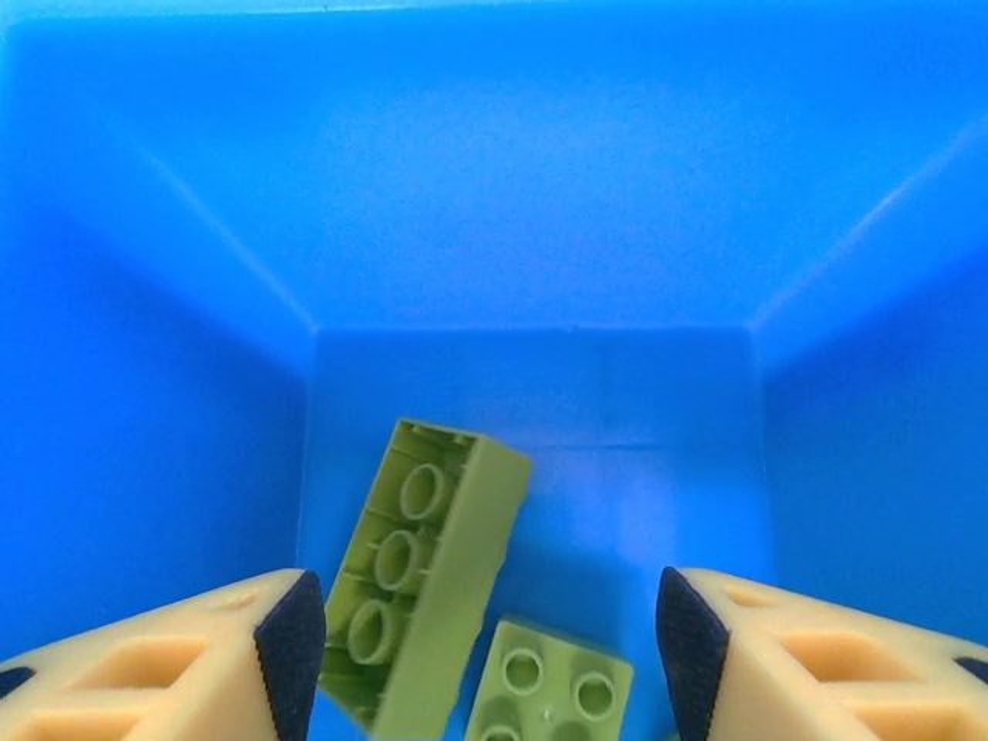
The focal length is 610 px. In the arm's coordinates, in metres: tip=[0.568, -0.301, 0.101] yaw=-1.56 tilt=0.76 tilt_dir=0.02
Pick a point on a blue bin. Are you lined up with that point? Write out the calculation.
Blue bin: pixel (664, 246)
Going straight down, the gripper lands at: (490, 588)
Error right in the picture ≈ 0.039 m
Error up in the picture ≈ 0.073 m
Picture right, in the arm's axes = (cos(yaw), sin(yaw)) = (cos(-1.56), sin(-1.56)) = (0.011, -1.000)
Picture up, in the arm's axes = (-sin(yaw), cos(yaw)) = (1.000, 0.011)
Move = error right × picture right + error up × picture up = 0.039 × (0.011, -1.000) + 0.073 × (1.000, 0.011) = (0.073, -0.038) m
Target = tip + move = (0.568, -0.301) + (0.073, -0.038) = (0.641, -0.339) m
Distance to move = √(0.073² + (-0.038)²) = 0.082 m
Lined up (within 0.02 m)? 0.082 ≥ 0.02, so no
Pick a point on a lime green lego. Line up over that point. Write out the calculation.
Lime green lego: pixel (412, 585)
Going straight down, the gripper lands at: (490, 588)
Error right in the picture ≈ -0.017 m
Error up in the picture ≈ 0.001 m
Picture right, in the arm's axes = (cos(yaw), sin(yaw)) = (cos(-1.56), sin(-1.56)) = (0.011, -1.000)
Picture up, in the arm's axes = (-sin(yaw), cos(yaw)) = (1.000, 0.011)
Move = error right × picture right + error up × picture up = -0.017 × (0.011, -1.000) + 0.001 × (1.000, 0.011) = (0.001, 0.017) m
Target = tip + move = (0.568, -0.301) + (0.001, 0.017) = (0.569, -0.284) m
Distance to move = √(0.001² + 0.017²) = 0.017 m
Lined up before moving (within 0.02 m)? 0.017 < 0.02, so yes
